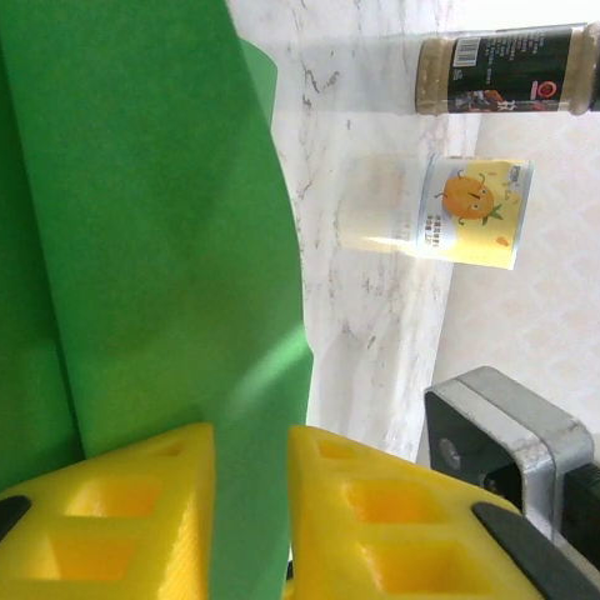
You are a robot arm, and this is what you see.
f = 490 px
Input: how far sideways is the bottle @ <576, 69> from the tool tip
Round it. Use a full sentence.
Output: Laterally, the bottle @ <576, 69> lies away from the gripper tips by 6 inches right.
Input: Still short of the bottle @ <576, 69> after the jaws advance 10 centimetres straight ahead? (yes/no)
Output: yes
